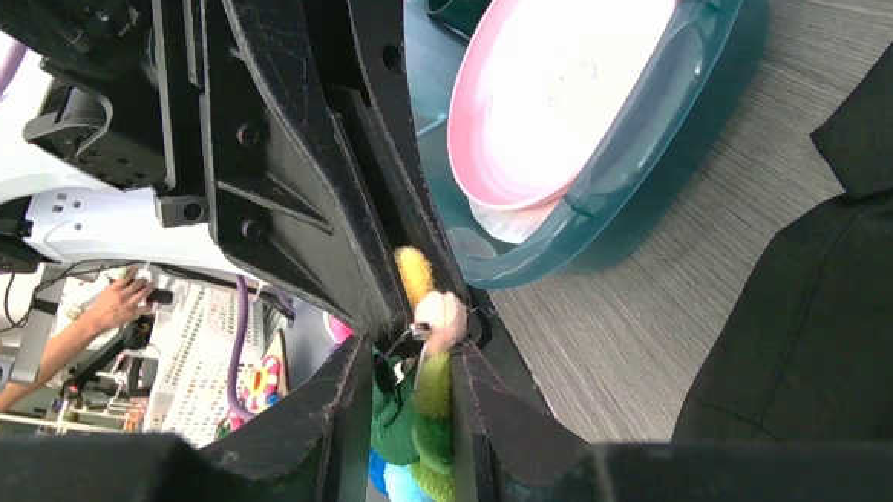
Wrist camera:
For the fingertips to be even with the black garment near (809, 358), the arm must advance 5.2 cm.
Centering the tool tip on the black garment near (809, 358) calls for a sideways translation of 16.4 cm right.
